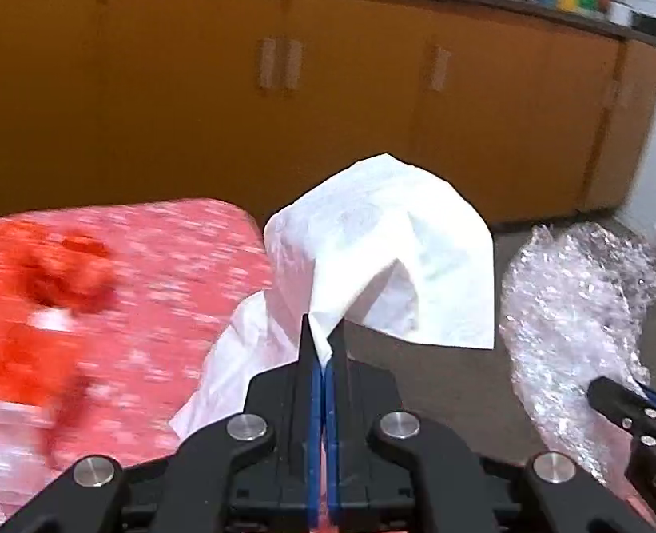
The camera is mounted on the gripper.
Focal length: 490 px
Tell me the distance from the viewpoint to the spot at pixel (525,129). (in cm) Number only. 134
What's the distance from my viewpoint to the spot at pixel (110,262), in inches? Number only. 13
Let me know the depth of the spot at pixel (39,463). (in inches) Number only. 8
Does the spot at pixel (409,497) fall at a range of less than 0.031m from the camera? No.
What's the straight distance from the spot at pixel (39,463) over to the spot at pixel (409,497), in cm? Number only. 22
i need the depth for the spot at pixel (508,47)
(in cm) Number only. 116
